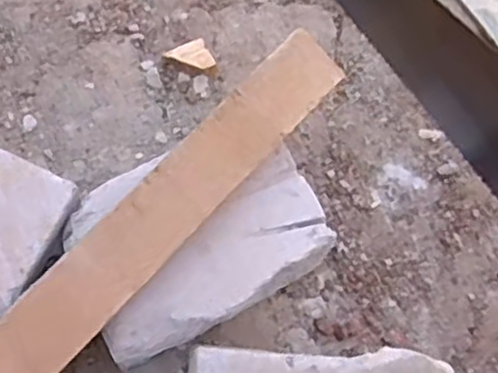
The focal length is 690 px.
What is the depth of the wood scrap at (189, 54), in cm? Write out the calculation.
Edges: (162, 55), (213, 55)
Physical size ≈ 5.0 cm
Apparent size = 213 - 162 = 51 px
Distance = focal length * physical size / apparent size = 690 * 5.0 / 51 = 67.6 cm
